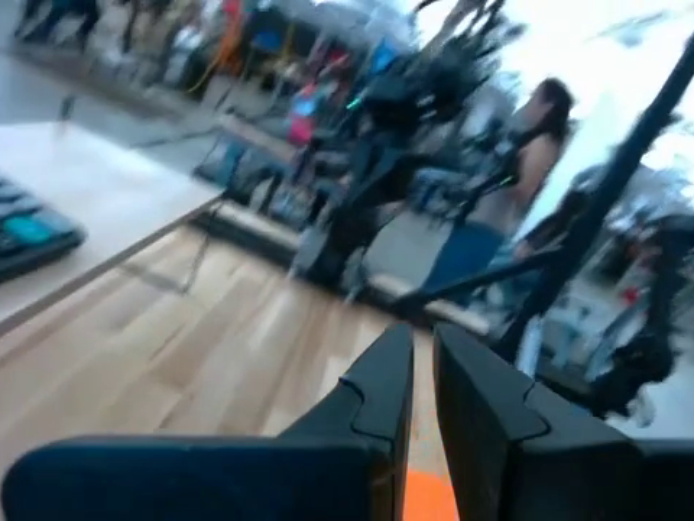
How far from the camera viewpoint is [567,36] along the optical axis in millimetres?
3490

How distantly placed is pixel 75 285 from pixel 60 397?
147 mm

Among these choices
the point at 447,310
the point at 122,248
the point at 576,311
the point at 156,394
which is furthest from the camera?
the point at 576,311

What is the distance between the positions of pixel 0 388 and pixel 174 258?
1.060 feet

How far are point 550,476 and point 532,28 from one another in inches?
164.56

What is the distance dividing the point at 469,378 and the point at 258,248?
0.796m

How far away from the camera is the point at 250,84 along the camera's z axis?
14.327ft

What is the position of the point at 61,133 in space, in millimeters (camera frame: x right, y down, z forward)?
(-306, -136, 530)

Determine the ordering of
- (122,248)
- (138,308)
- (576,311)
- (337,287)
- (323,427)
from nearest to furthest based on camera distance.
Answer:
(323,427) → (122,248) → (138,308) → (337,287) → (576,311)

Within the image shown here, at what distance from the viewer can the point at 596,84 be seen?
11.574ft

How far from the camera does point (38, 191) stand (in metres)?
0.403

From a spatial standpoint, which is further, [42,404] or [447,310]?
[447,310]

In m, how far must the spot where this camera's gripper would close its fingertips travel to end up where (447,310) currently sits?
0.857

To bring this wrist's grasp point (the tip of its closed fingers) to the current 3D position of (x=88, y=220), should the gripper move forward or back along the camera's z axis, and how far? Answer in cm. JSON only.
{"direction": "forward", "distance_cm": 28.7}

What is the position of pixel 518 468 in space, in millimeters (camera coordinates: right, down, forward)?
(22, 26, 57)

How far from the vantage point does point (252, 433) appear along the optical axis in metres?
0.460

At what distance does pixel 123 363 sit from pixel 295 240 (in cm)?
49.3

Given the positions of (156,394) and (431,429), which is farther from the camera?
(431,429)

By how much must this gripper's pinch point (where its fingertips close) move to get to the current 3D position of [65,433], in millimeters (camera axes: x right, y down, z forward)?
(-239, 116, 275)

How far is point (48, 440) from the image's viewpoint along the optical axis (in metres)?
0.372

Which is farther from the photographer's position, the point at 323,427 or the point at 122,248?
the point at 122,248

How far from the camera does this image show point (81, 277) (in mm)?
328

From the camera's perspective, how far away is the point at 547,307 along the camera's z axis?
798 millimetres

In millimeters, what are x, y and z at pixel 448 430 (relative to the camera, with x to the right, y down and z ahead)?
(20, 33, 88)

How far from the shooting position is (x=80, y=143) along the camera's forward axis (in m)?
0.529

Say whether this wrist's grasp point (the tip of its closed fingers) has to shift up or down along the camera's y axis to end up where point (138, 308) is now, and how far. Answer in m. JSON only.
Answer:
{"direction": "down", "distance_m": 0.036}

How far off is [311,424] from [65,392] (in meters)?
0.438
